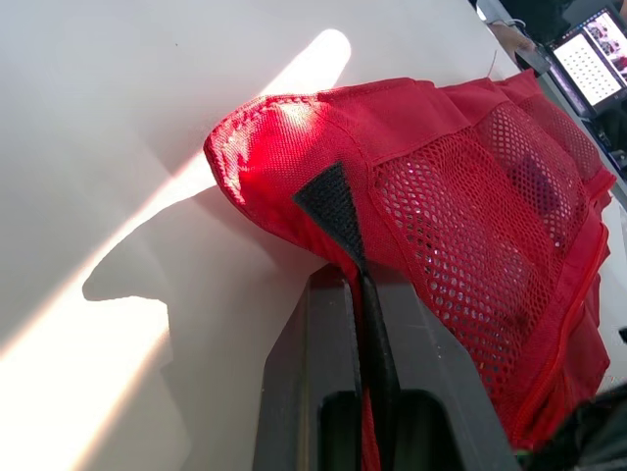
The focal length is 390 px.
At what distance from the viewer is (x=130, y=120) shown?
101 millimetres

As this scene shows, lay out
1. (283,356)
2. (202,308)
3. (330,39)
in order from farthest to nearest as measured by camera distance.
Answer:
(330,39) > (202,308) > (283,356)

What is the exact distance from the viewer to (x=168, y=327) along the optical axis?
3.33 inches

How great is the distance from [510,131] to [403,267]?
137mm

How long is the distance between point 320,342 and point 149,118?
0.08 m

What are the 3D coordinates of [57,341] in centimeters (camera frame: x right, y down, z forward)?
(-5.0, 2.0, 7.3)

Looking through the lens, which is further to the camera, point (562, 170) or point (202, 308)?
point (562, 170)

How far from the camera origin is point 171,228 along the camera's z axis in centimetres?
9.5

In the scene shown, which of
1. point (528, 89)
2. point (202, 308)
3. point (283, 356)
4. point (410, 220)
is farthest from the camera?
point (528, 89)

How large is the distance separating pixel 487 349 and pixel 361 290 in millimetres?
57

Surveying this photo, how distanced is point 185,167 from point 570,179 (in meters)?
0.20

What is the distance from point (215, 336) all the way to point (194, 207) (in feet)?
0.11

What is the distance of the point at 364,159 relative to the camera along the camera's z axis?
4.88 inches

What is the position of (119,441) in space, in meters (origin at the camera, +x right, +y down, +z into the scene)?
(-0.037, 0.039, 0.072)

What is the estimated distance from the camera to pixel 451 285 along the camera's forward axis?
11.6cm

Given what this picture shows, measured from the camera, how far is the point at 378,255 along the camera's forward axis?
10.9 centimetres

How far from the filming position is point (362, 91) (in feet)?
0.50

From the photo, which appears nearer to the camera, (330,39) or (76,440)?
(76,440)

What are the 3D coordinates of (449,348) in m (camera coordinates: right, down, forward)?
(0.023, 0.019, 0.065)

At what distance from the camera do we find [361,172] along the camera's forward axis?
12.0 centimetres

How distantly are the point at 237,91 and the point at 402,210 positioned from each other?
0.07 m

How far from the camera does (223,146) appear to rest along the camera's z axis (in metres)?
0.09

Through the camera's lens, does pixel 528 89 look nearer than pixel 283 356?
No
